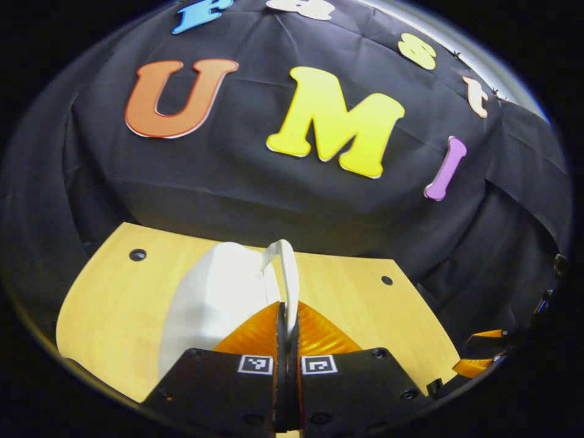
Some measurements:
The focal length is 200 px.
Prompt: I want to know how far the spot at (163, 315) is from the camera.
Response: Maybe 302 mm.

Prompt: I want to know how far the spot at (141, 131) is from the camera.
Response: Maybe 366 mm.

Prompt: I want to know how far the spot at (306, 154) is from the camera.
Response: Maybe 481 mm.

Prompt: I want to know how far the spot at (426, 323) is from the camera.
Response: Maybe 459 mm.

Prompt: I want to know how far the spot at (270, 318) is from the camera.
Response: Maybe 108 mm.

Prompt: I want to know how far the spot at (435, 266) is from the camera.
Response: Maybe 756 mm.

